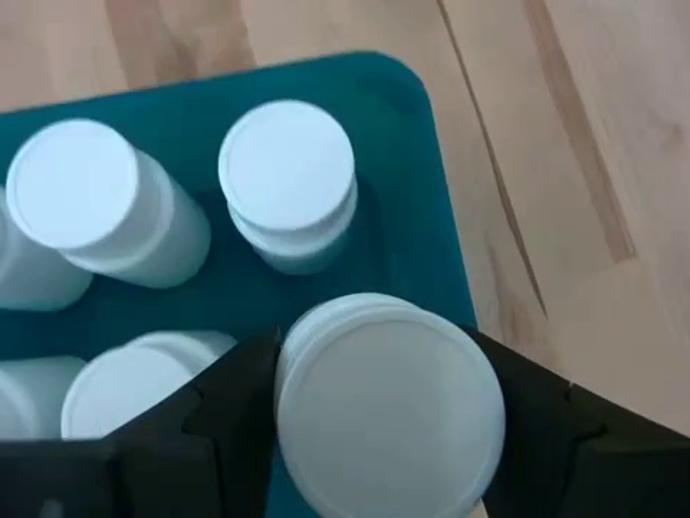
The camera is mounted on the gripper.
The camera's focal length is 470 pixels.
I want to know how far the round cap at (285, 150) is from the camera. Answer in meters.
The depth is 0.126 metres.

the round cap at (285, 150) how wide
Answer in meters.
Probably around 0.036 metres.

